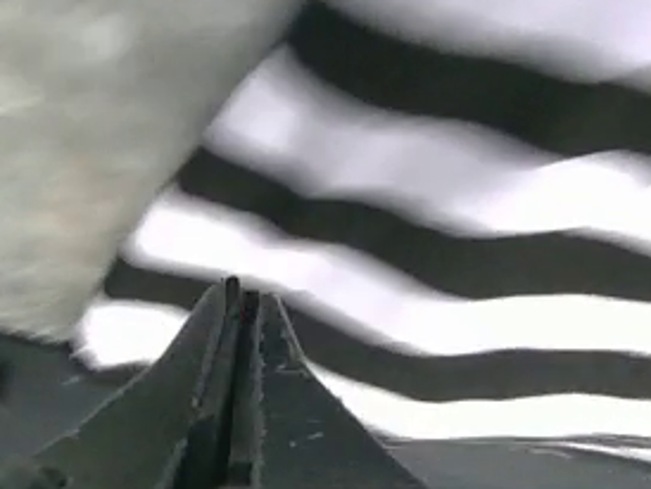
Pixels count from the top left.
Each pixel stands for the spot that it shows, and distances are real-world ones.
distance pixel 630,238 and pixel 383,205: ~5.0 cm
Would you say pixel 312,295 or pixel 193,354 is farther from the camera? Pixel 312,295 lies farther out.
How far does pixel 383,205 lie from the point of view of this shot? Estimated at 16.9 cm.
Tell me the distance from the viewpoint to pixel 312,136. About 15.1 cm from the camera.
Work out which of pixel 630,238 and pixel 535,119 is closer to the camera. Pixel 535,119.
